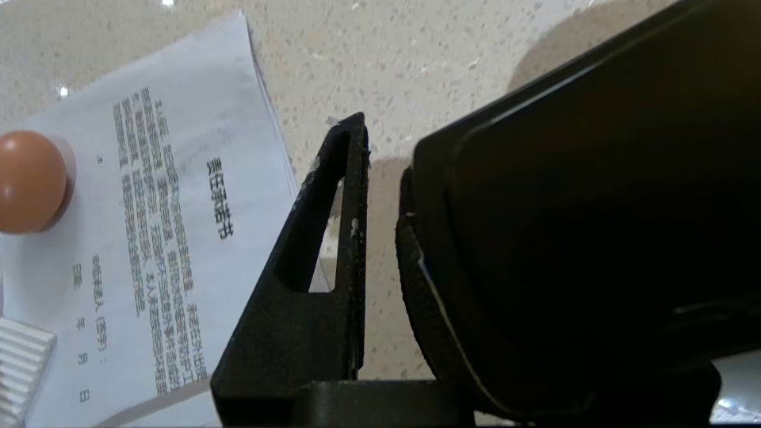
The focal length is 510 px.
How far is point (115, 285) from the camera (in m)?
0.27
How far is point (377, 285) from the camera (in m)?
0.24
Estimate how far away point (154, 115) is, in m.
0.31
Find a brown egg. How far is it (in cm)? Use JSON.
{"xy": [20, 173], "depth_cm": 27.6}
